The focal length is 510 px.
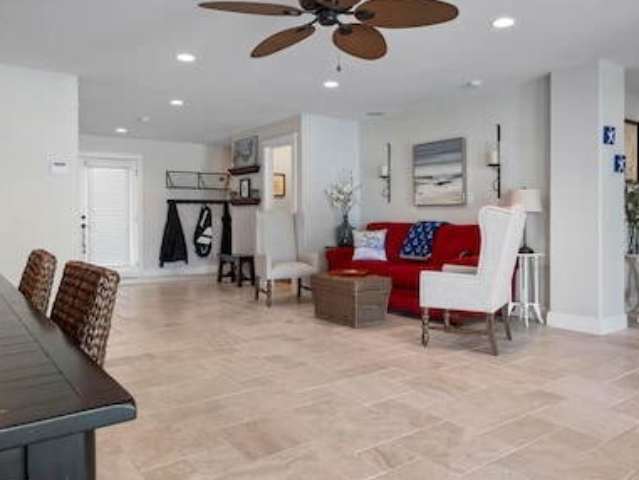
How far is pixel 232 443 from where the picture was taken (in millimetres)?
2378

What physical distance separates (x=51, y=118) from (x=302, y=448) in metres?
3.89

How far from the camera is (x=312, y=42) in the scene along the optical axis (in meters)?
3.80

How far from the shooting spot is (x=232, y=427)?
255 cm

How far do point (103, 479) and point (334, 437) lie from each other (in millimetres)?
985

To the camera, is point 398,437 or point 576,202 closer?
point 398,437

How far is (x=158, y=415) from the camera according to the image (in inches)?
106

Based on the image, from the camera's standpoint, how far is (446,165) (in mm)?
5911

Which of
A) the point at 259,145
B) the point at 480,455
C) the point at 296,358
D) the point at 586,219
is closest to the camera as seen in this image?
the point at 480,455

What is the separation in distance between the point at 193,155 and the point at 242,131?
1.55 meters

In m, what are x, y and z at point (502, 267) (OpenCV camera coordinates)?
(1.33, 0.20, 3.72)

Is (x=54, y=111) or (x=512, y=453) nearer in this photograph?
(x=512, y=453)

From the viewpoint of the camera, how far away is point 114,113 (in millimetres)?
6529

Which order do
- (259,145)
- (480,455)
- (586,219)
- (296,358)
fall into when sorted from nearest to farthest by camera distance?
(480,455) < (296,358) < (586,219) < (259,145)

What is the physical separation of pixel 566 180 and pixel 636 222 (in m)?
1.21

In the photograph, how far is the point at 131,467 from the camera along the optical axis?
7.13ft

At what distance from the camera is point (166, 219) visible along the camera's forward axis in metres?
8.77

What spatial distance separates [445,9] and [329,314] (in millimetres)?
3232

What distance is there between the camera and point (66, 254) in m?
4.75

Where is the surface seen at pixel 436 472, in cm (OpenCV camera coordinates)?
(47, 93, 210)

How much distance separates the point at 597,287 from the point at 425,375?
2059 mm

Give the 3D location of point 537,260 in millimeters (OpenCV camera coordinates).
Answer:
(2124, 198, 4987)

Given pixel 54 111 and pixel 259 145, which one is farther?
pixel 259 145
